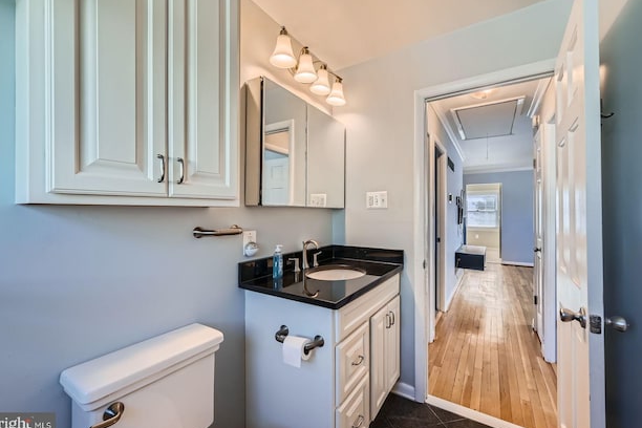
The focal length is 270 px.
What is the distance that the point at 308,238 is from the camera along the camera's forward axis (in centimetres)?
194

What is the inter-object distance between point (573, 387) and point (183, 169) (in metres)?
1.76

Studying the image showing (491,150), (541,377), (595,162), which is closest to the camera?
(595,162)

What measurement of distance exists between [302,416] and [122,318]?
0.88 metres

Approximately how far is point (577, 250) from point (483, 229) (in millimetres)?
7095

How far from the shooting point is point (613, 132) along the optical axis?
1.15m

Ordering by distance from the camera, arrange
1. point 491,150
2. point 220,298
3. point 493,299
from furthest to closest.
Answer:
point 491,150
point 493,299
point 220,298

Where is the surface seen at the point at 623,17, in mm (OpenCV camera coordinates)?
(1153, -750, 1053)

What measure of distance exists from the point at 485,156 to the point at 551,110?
12.6ft

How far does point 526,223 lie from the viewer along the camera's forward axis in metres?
6.54

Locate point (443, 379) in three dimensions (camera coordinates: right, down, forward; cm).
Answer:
(93, 126, 211)

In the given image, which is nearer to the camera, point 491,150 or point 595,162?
point 595,162

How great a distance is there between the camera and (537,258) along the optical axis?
281 cm

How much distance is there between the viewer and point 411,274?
1.90m

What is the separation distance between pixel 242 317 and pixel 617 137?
1.85m

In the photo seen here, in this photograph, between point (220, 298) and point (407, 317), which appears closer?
point (220, 298)

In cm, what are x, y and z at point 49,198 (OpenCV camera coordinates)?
(-68, -4, 68)

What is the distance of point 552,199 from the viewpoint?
2224 mm

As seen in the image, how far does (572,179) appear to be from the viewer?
3.54 ft

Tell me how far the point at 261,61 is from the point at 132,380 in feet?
5.20

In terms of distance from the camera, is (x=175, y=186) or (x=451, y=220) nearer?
(x=175, y=186)

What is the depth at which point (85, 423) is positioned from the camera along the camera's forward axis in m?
0.78

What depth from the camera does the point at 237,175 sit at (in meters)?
1.16
